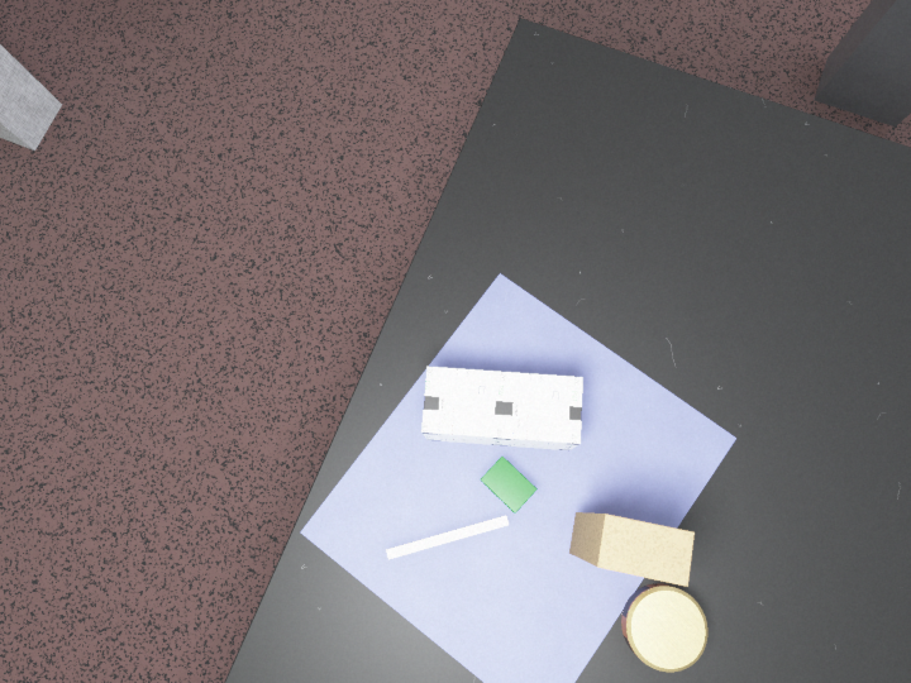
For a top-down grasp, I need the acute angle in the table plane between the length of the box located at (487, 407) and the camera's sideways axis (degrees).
4

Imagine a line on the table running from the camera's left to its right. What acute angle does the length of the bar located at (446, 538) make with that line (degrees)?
15

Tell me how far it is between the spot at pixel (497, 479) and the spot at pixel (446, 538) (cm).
8.7

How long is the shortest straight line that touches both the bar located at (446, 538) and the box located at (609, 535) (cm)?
7.2

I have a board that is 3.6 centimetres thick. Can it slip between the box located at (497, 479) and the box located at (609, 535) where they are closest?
yes

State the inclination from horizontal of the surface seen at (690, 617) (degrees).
0

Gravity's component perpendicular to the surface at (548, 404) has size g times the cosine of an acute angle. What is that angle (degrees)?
0

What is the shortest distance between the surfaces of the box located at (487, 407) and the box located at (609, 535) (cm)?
7.0

